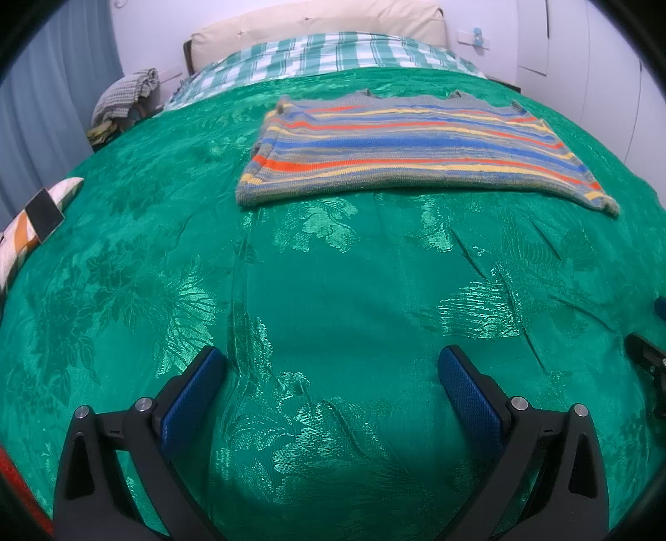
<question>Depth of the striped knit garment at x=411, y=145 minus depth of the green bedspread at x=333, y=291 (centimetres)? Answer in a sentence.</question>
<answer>The range offset of the striped knit garment at x=411, y=145 beyond the green bedspread at x=333, y=291 is 6.8 cm.</answer>
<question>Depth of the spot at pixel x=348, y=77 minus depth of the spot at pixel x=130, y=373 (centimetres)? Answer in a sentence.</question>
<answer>The range offset of the spot at pixel x=348, y=77 beyond the spot at pixel x=130, y=373 is 45.7 cm.</answer>
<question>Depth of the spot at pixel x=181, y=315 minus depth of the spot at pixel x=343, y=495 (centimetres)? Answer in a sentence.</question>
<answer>The range offset of the spot at pixel x=181, y=315 beyond the spot at pixel x=343, y=495 is 5.1 cm.</answer>
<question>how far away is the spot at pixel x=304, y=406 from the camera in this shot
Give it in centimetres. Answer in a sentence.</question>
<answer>The spot at pixel x=304, y=406 is at a depth of 8.4 cm.</answer>
